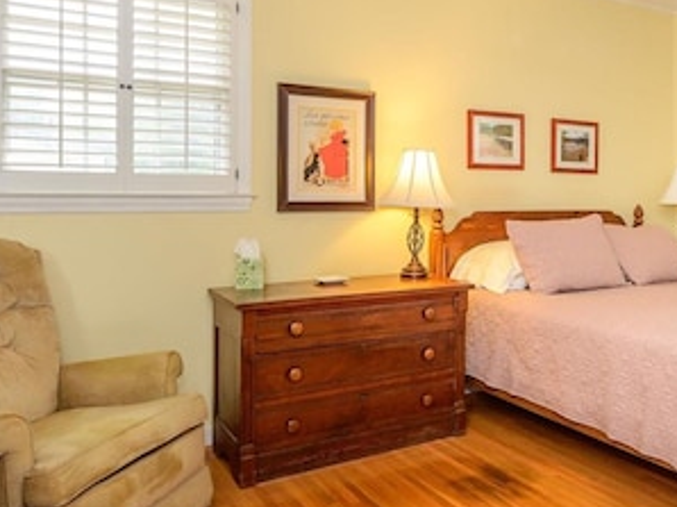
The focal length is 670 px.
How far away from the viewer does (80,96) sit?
307 cm

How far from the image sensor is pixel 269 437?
295 cm

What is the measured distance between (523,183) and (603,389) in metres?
1.79

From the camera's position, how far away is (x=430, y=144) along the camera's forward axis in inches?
149

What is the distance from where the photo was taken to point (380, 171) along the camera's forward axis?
367 cm

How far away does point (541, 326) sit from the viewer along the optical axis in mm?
2990

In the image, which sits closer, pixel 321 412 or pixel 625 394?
pixel 625 394

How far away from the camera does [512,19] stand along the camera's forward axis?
13.0 ft

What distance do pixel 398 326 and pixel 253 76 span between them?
4.62 ft

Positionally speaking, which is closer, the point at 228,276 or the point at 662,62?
the point at 228,276

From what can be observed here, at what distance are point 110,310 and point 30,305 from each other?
1.49ft

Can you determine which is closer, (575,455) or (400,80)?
(575,455)

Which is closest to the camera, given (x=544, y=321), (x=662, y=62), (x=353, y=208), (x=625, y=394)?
(x=625, y=394)

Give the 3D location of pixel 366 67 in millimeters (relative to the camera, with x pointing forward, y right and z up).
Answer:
(3579, 171, 1012)

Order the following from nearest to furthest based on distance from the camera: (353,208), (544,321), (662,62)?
(544,321), (353,208), (662,62)

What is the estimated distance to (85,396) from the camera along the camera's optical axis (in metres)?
2.70

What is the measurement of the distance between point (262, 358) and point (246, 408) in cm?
21

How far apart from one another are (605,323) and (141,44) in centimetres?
240

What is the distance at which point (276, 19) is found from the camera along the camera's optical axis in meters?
3.37

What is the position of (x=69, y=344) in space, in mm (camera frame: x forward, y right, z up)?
(3131, -1112, -375)

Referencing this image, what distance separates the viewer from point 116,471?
222cm

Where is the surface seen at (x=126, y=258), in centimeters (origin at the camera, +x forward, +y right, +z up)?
(320, -91, -1)

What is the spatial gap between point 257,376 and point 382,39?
1904 millimetres
